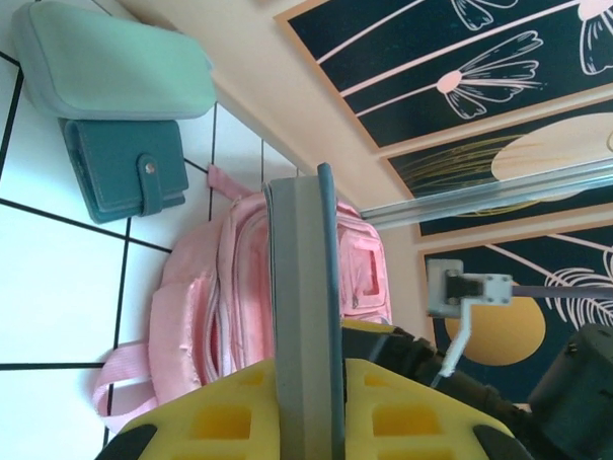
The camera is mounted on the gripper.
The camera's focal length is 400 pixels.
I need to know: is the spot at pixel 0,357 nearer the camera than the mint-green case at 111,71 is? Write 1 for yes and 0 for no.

1

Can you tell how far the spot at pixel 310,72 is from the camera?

around 49.7 cm

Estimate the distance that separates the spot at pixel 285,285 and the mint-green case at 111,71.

around 29.1 cm

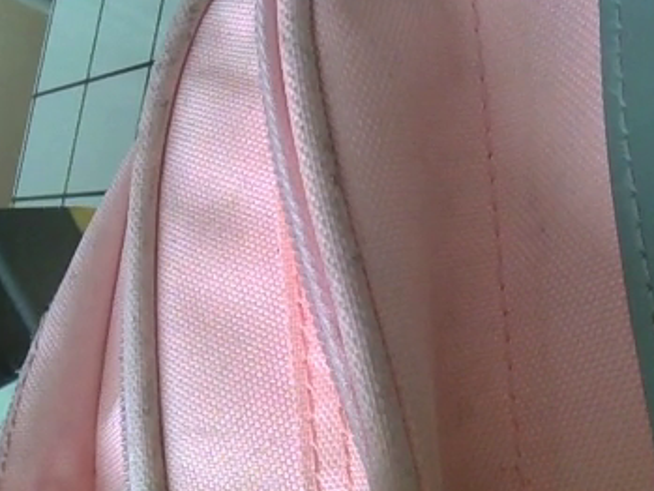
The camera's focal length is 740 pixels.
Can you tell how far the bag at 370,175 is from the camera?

around 9.7 cm

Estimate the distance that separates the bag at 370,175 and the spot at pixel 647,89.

around 4.0 cm

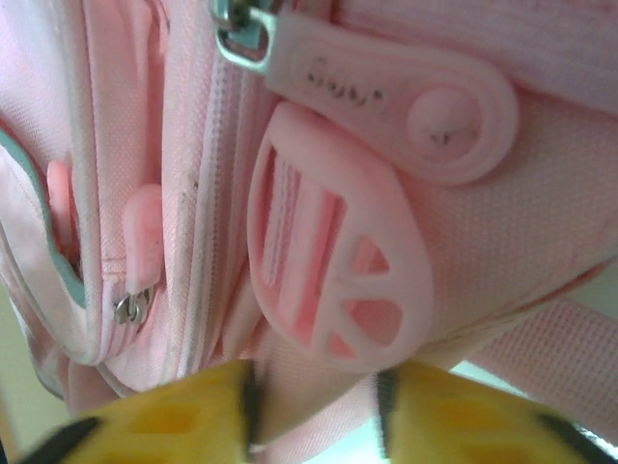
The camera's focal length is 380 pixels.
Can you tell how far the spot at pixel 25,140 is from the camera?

around 12.8 cm

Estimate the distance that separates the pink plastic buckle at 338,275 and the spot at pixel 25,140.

around 12.3 cm

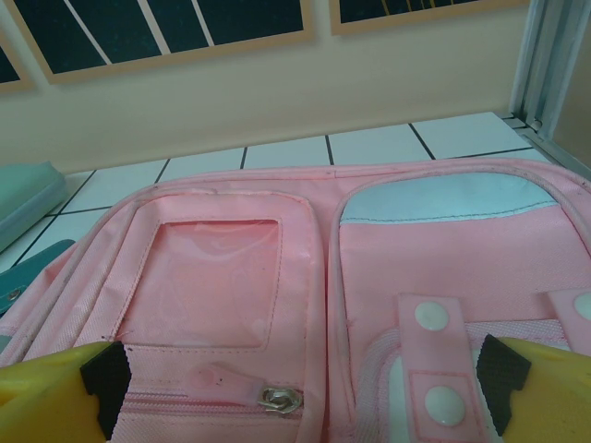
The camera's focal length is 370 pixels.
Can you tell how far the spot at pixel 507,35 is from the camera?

around 41.7 cm

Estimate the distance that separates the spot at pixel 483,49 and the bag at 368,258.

around 38.0 cm

